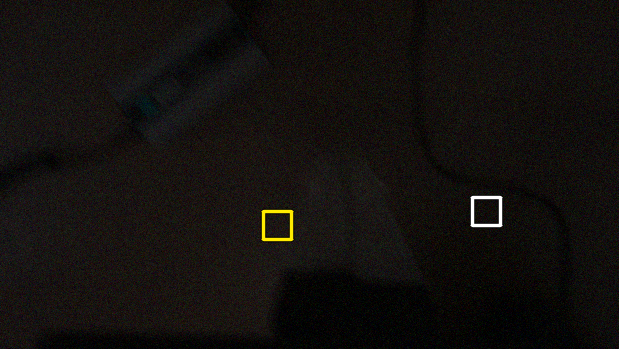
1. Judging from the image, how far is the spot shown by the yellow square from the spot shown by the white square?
about 14.4 inches
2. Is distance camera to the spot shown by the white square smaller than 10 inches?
no
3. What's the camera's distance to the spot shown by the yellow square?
about 21.8 inches
